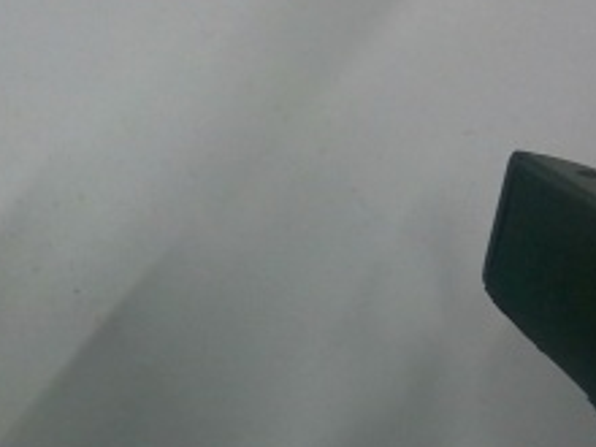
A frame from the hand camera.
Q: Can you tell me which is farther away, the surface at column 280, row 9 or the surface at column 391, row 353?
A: the surface at column 280, row 9
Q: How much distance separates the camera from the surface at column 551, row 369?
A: roughly 4.7 in
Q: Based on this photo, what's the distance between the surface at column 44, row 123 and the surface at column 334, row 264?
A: roughly 3.1 in
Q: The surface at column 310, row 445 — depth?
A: roughly 4.3 in
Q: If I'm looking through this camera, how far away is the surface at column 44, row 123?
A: roughly 5.4 in
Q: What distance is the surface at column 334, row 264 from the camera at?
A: roughly 4.9 in
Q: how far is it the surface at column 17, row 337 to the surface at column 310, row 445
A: roughly 2.4 in
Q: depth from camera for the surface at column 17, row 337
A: roughly 4.4 in
